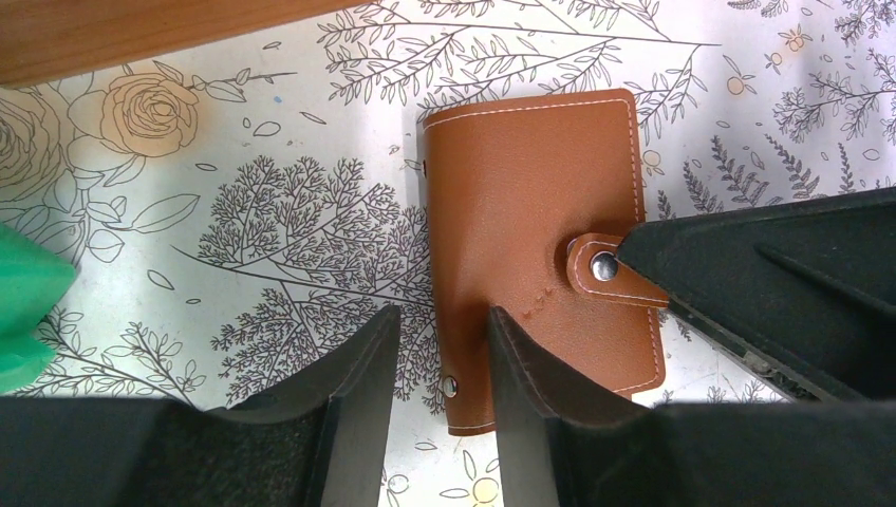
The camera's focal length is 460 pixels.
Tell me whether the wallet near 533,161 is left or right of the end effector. right
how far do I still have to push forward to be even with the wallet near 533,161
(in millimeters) 40
